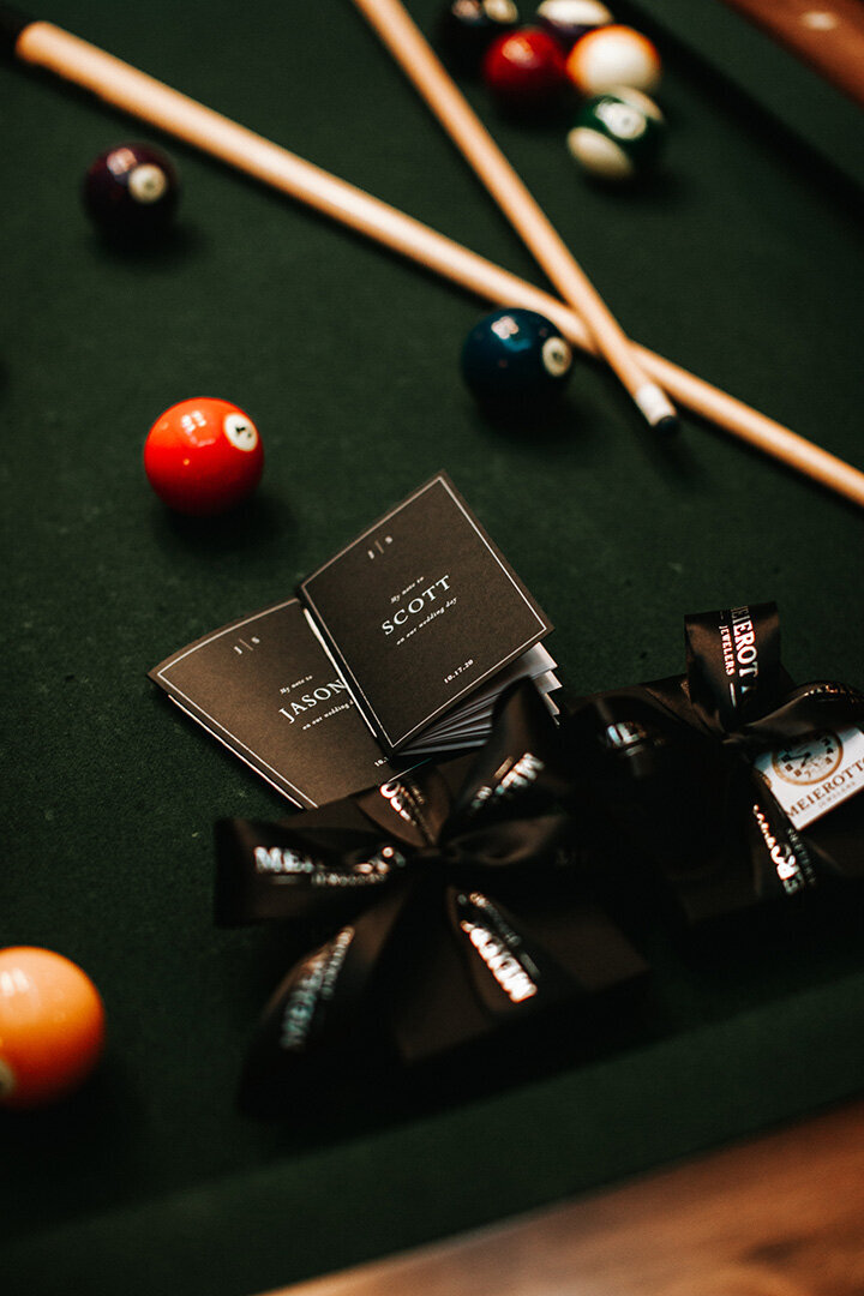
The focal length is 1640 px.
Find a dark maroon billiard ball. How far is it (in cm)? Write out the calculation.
Pixel: (131, 192)
Endpoints: (124, 241), (141, 144)
Size in the image = √((141 - 124)² + (241 - 144)²) = 98 px
Physical size ≈ 5.7 cm
Depth = focal length × physical size / size in the image = 1640 × 5.7 / 98 = 95.4 cm
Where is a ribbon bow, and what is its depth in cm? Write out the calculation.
Pixel: (419, 909)
Endpoints: (247, 1056), (563, 815)
Size in the image = √((563 - 247)² + (1056 - 815)²) = 397 px
Physical size ≈ 14.8 cm
Depth = focal length × physical size / size in the image = 1640 × 14.8 / 397 = 61.1 cm
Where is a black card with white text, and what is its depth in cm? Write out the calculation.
Pixel: (426, 621)
Endpoints: (403, 502), (453, 745)
Size in the image = √((453 - 403)² + (745 - 502)²) = 248 px
Physical size ≈ 10.8 cm
Depth = focal length × physical size / size in the image = 1640 × 10.8 / 248 = 71.4 cm
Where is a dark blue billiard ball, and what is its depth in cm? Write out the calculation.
Pixel: (516, 361)
Endpoints: (462, 358), (571, 365)
Size in the image = √((571 - 462)² + (365 - 358)²) = 109 px
Physical size ≈ 5.7 cm
Depth = focal length × physical size / size in the image = 1640 × 5.7 / 109 = 85.8 cm
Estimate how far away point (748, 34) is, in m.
1.05
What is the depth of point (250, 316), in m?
0.94
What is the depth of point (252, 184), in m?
1.03
